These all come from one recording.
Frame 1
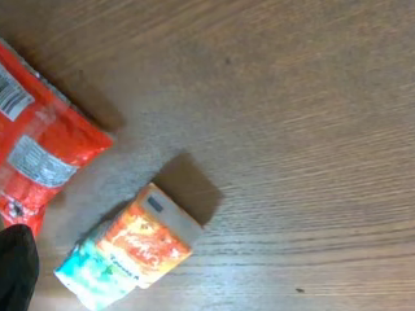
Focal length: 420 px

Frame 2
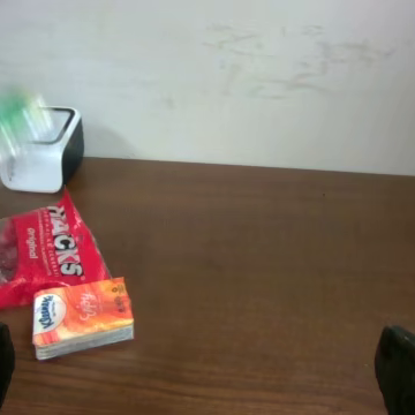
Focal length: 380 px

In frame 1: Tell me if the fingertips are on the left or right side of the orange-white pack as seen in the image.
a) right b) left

a) right

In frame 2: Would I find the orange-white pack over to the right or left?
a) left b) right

a) left

